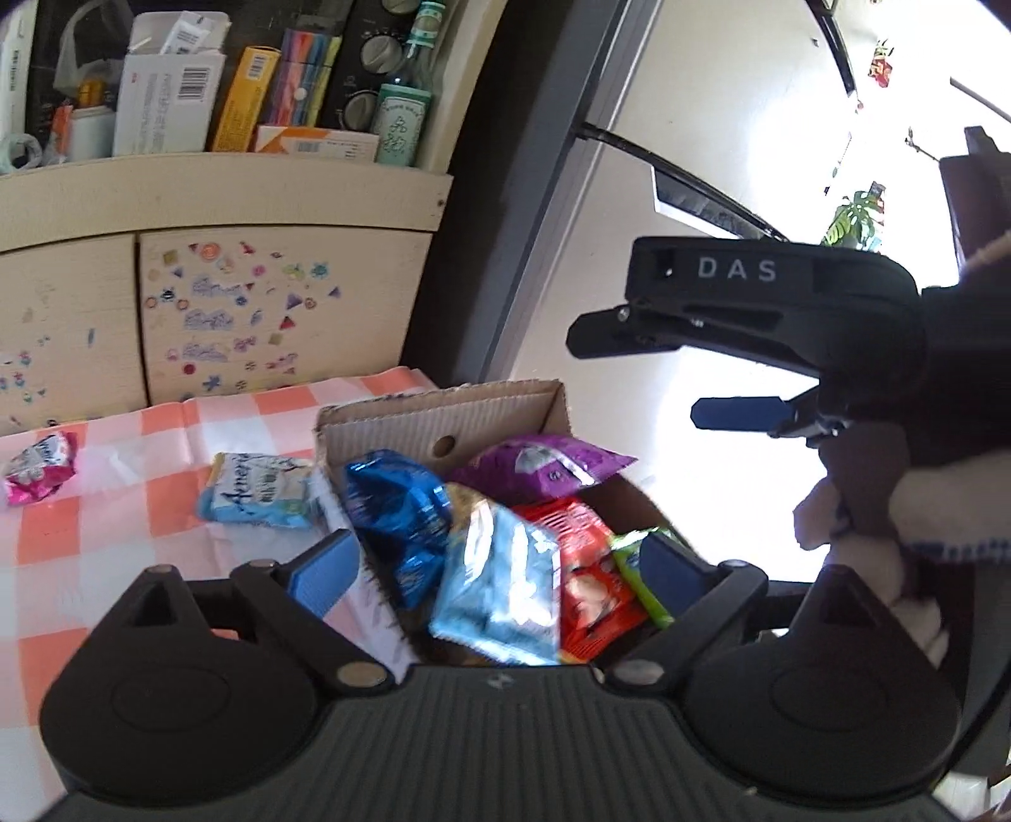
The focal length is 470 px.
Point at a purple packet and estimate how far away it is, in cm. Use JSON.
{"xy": [537, 468], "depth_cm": 28.9}
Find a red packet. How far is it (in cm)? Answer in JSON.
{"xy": [587, 569], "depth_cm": 24.0}
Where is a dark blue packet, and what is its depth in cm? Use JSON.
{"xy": [398, 512], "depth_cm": 20.4}
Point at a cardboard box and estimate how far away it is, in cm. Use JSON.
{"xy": [442, 411], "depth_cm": 29.7}
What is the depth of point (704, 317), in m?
0.111
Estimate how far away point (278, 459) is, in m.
0.300
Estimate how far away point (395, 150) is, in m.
0.364
